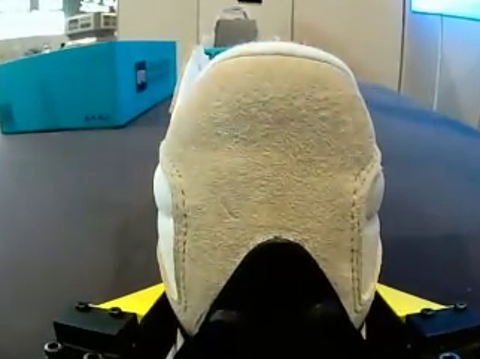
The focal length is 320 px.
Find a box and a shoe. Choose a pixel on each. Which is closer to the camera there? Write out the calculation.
Box: at (99, 85), depth ≈ 43.1 cm
Shoe: at (270, 157), depth ≈ 8.5 cm
Comparison: 8.5 < 43.1
Closer: shoe
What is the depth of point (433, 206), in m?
0.24
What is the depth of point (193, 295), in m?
0.08
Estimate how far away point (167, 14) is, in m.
2.32
